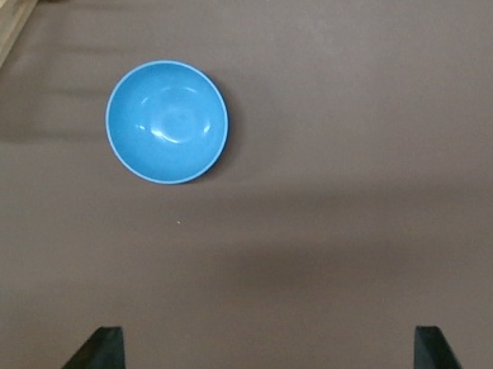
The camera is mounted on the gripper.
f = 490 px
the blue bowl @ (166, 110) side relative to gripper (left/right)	Left.
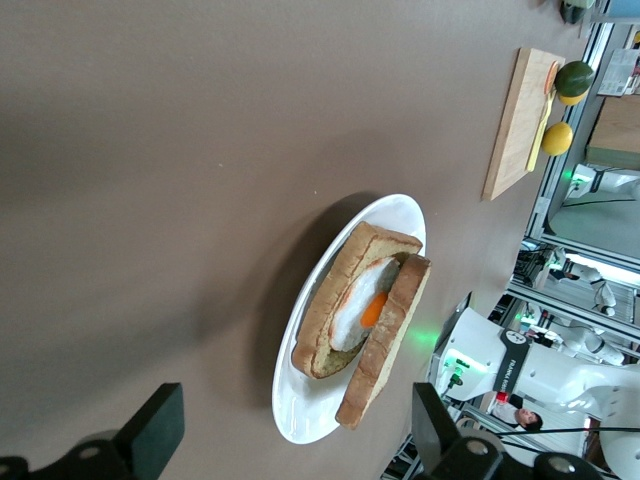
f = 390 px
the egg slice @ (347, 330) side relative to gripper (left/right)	Right.
